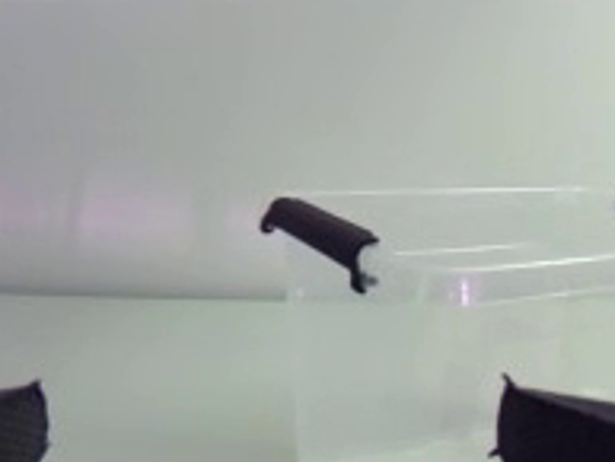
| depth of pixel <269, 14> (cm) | 76 |
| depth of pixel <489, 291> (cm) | 28 |
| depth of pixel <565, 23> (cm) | 80 |
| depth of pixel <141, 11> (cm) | 74 |
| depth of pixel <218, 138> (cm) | 78 |
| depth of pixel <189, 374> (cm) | 60 |
